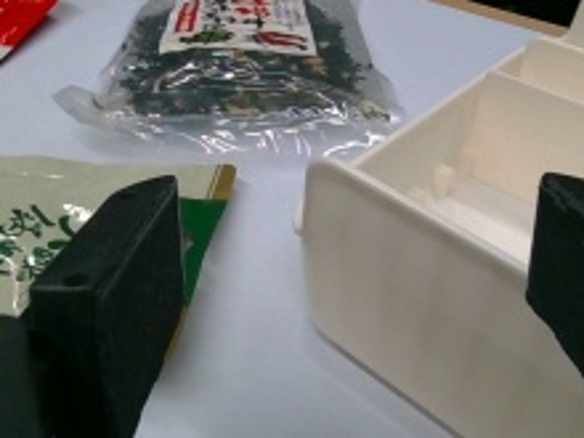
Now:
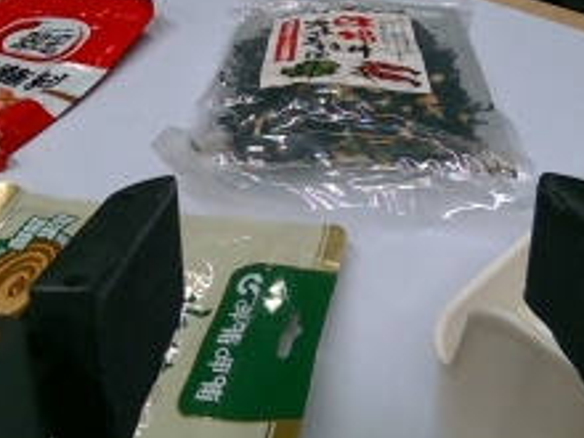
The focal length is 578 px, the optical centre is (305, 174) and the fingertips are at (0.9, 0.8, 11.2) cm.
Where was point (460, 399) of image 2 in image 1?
[316, 265]
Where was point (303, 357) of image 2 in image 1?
[192, 265]
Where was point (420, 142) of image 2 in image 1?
[305, 94]
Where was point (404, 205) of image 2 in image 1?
[290, 146]
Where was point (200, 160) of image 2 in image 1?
[102, 115]
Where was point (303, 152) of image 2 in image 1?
[198, 105]
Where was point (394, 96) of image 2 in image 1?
[282, 58]
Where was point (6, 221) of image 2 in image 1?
out of view
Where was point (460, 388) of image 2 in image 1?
[314, 252]
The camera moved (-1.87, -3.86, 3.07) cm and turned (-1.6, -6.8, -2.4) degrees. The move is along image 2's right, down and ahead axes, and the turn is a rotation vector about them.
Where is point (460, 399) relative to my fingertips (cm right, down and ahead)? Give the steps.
In image 1: (316, 265)
Lens distortion: small
With the camera's turn undone = (316, 265) rotated by (1.6, 6.8, 2.4) degrees = (381, 251)
Parallax in y = 251 - 399 = -148 px
Pixels from centre = 251 - 174 = 77 px
Depth = (focal length * move down - pixels from centre * move ahead) / parallax = (578 * (-3.86) - 77 * 3.07) / (-148) = (-2231.08 - 236.39) / (-148) = -2467.47 / (-148) = 16.7 cm
Right of the camera = (x - centre x) * depth / focal length = (460 - 305) * 16.7 / 578 = 4.5 cm
Down from the camera = (y - centre y) * depth / focal length = (399 - 174) * 16.7 / 578 = 6.5 cm
From the fingertips = (right, down, depth) - fingertips = (4.5, 6.5, 16.7) - (0.9, 0.8, 11.2) = (3.6, 5.7, 5.5) cm
Between the fingers? no
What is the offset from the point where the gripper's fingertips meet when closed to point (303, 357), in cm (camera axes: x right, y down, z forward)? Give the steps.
In image 1: (192, 265)
Lens distortion: small
With the camera's turn undone = (192, 265) rotated by (1.6, 6.8, 2.4) degrees = (259, 244)
Parallax in y = 244 - 357 = -113 px
Pixels from centre = 244 - 174 = 70 px
Depth = (focal length * move down - pixels from centre * move ahead) / parallax = (578 * (-3.86) - 70 * 3.07) / (-113) = (-2231.08 - 214.9) / (-113) = -2445.98 / (-113) = 21.6 cm
Right of the camera = (x - centre x) * depth / focal length = (303 - 305) * 21.6 / 578 = -0.1 cm
Down from the camera = (y - centre y) * depth / focal length = (357 - 174) * 21.6 / 578 = 6.8 cm
From the fingertips = (right, down, depth) - fingertips = (-0.1, 6.8, 21.6) - (0.9, 0.8, 11.2) = (-1.0, 6.0, 10.4) cm
Between the fingers? no
